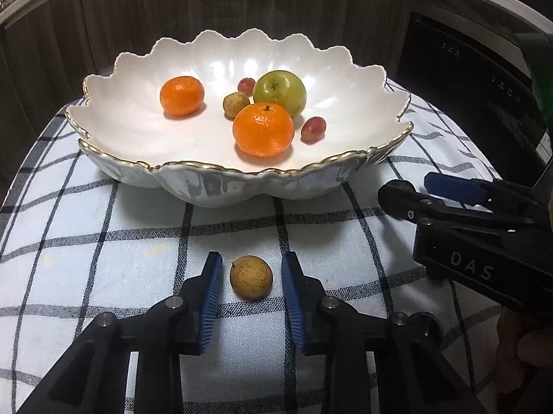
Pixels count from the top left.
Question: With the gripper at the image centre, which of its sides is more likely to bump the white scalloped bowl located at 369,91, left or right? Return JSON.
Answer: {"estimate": "right"}

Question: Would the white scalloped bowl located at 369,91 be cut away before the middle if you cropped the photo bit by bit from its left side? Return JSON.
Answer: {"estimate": "no"}

